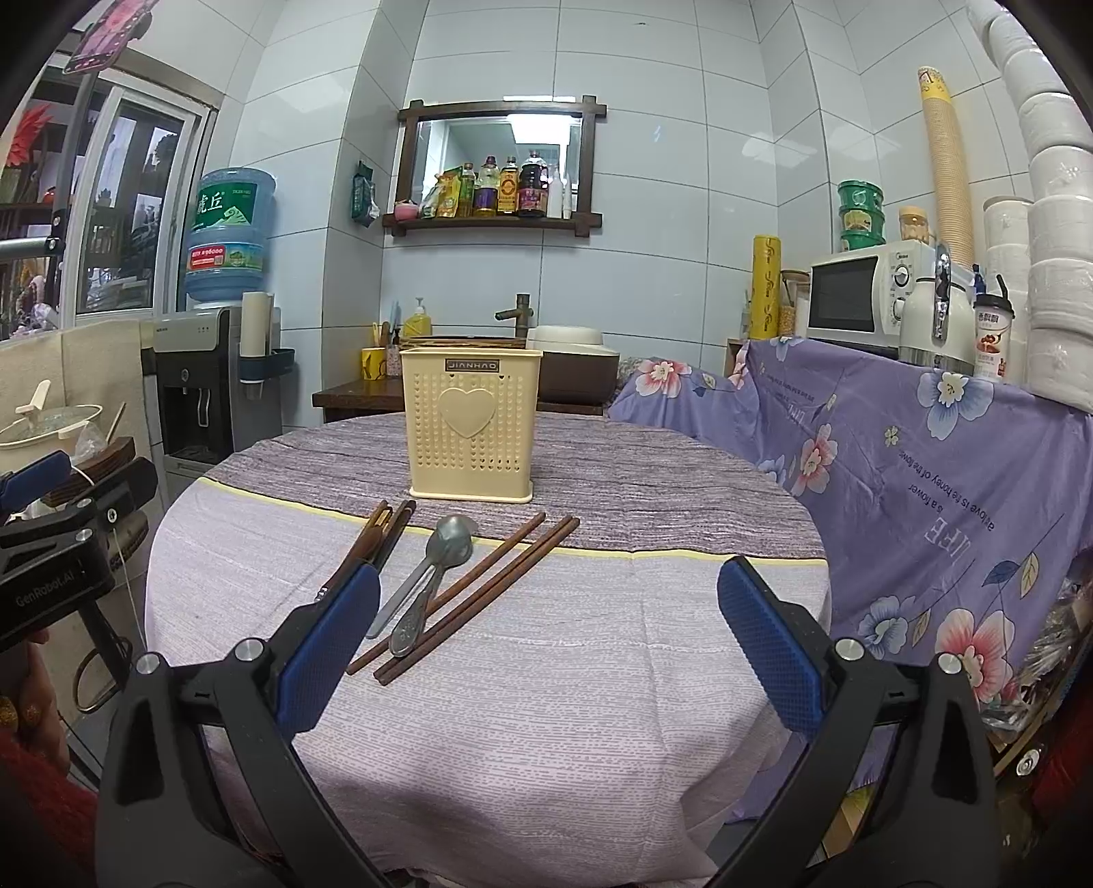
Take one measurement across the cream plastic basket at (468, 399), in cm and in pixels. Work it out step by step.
Actual span ≈ 13.2 cm
Edges: (406, 420), (532, 426)
Span in the image = √((532 - 406)² + (426 - 420)²) = 126 px
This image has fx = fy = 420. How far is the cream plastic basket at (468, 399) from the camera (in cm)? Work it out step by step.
Distance = focal length · actual span / span in the image = 420 · 13.2 / 126 = 44.0 cm
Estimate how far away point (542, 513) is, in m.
0.41
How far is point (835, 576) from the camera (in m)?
0.61
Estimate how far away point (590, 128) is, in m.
1.22
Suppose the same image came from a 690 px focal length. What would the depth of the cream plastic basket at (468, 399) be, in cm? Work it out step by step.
Distance = focal length · actual span / span in the image = 690 · 13.2 / 126 = 72.3 cm
